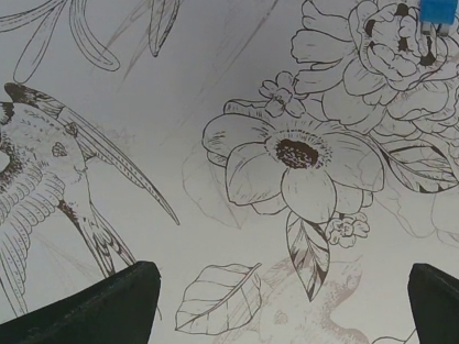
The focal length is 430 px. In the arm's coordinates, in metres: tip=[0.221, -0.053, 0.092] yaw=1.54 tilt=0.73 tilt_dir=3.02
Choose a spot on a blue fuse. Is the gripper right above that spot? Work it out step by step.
Blue fuse: pixel (437, 9)
Going straight down, the gripper lands at: (263, 228)
Gap right in the image ≈ 0.092 m
Gap up in the image ≈ 0.115 m
Image right, in the arm's axes = (cos(yaw), sin(yaw)) = (cos(1.54), sin(1.54)) = (0.031, 1.000)
Image up, in the arm's axes = (-sin(yaw), cos(yaw)) = (-1.000, 0.031)
Move = gap right · image right + gap up · image up = 0.092 · (0.031, 1.000) + 0.115 · (-1.000, 0.031) = (-0.112, 0.096) m
Target = tip + move = (0.221, -0.053) + (-0.112, 0.096) = (0.109, 0.043) m
Distance to move = √((-0.112)² + 0.096²) = 0.148 m
Lined up (within 0.02 m)? 0.148 ≥ 0.02, so no
